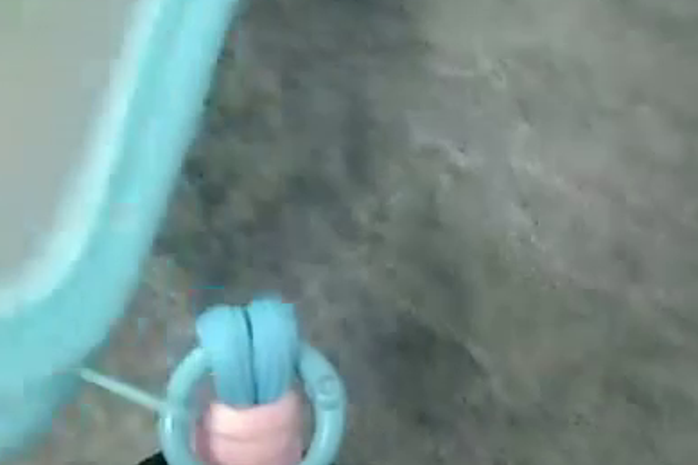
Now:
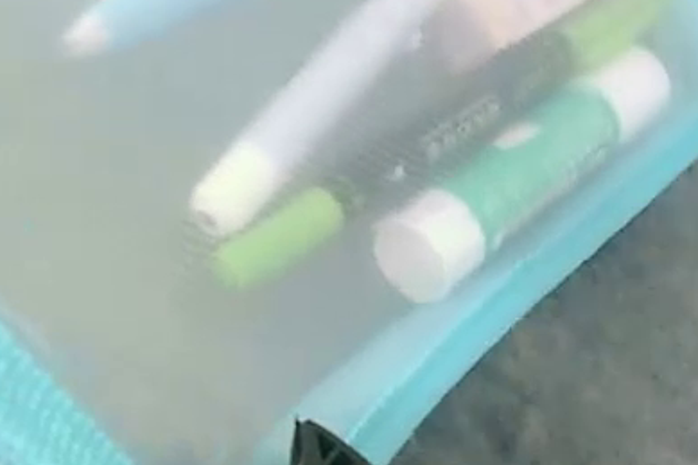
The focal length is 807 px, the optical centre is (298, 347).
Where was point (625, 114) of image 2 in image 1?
out of view
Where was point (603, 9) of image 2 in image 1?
out of view
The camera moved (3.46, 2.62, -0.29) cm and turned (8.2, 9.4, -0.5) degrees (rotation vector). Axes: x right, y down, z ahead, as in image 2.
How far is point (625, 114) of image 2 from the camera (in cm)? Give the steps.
Match in image 1: out of view, so can't triangulate
Estimated depth: about 19.7 cm
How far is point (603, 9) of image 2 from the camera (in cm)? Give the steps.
Match in image 1: out of view, so can't triangulate
Estimated depth: about 20.1 cm
